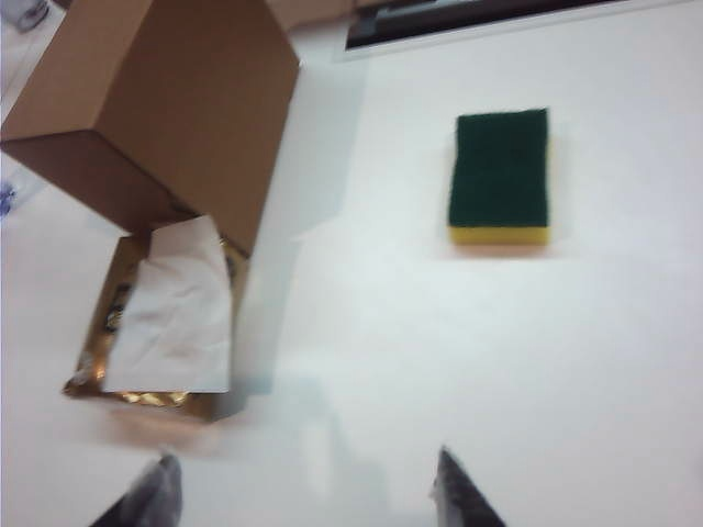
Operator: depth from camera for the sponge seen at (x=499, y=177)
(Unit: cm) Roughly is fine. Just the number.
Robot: 37
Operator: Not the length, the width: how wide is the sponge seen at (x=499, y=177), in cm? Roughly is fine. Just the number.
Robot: 7
